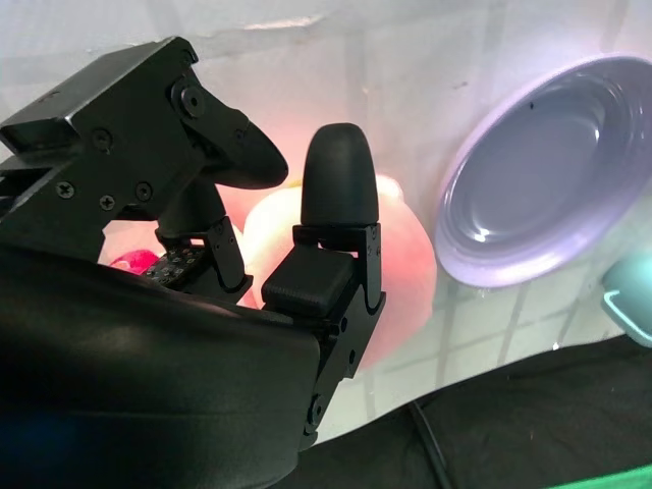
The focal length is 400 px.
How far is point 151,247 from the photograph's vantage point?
0.842ft

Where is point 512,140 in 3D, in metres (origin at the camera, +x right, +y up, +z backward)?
(0.133, 0.077, -0.288)

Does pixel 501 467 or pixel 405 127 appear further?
pixel 501 467

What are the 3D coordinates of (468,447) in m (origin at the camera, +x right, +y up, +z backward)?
(0.267, -0.384, -0.763)

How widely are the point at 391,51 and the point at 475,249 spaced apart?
18.2 cm

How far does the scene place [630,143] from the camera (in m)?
0.30

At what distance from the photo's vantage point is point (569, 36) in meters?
0.26

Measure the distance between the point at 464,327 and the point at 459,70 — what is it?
28.6 cm

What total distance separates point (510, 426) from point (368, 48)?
0.80m

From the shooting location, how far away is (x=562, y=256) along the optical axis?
1.155 feet

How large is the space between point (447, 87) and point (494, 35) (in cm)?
3.9

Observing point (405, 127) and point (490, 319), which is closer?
point (405, 127)

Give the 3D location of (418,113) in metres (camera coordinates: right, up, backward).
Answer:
(0.058, 0.087, -0.260)

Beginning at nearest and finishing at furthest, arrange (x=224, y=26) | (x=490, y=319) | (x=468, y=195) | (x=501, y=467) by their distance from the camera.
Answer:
1. (x=224, y=26)
2. (x=468, y=195)
3. (x=490, y=319)
4. (x=501, y=467)

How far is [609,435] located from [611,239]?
0.57 meters

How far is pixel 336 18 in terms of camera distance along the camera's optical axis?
0.683ft

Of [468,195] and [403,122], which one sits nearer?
[403,122]

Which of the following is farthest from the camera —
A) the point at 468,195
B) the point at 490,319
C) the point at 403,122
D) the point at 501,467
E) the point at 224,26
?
the point at 501,467

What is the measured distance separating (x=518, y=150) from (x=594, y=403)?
0.75 m

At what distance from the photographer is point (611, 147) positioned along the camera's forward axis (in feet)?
1.00

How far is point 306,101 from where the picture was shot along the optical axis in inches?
9.08

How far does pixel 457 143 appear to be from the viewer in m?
0.28

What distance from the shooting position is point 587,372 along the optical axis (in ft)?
2.77
